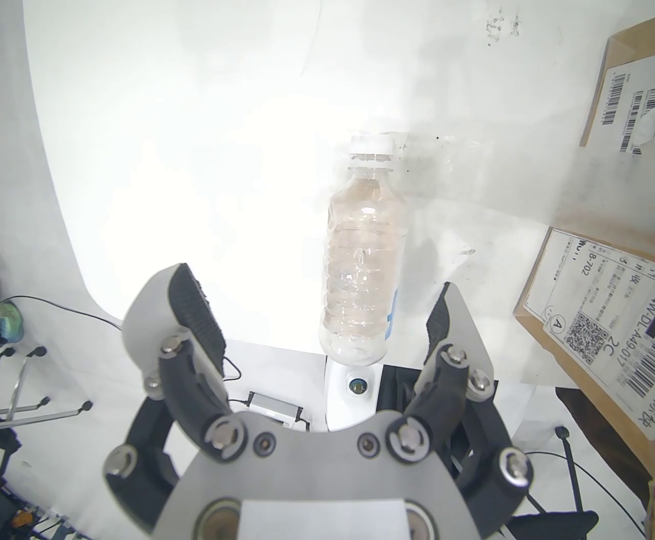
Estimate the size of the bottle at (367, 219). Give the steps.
Physical size ≈ 17.6 cm
Edges: (354, 365), (375, 135)
Apparent size = √((375 − 354)² + (365 − 135)²) = 231 px
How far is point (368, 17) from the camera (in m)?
0.16
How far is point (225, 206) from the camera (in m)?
0.23
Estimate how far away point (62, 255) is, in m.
1.07
